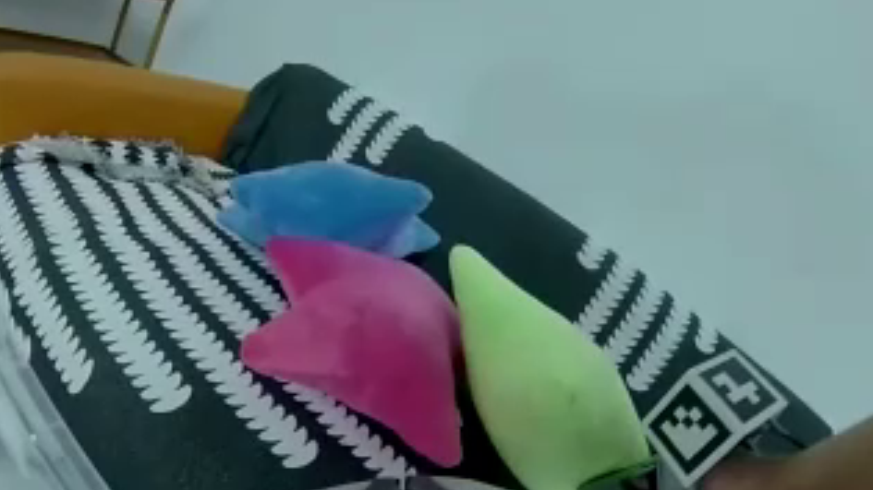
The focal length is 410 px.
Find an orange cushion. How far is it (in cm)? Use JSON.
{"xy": [95, 98], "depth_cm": 57.8}
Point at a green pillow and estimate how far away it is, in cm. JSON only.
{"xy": [539, 375], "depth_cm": 38.5}
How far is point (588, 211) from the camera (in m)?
0.797
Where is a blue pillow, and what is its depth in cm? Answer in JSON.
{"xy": [325, 209], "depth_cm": 55.6}
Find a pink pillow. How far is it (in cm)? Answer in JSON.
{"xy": [361, 341], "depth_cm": 41.6}
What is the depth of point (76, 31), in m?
0.947
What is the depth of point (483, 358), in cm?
41.3
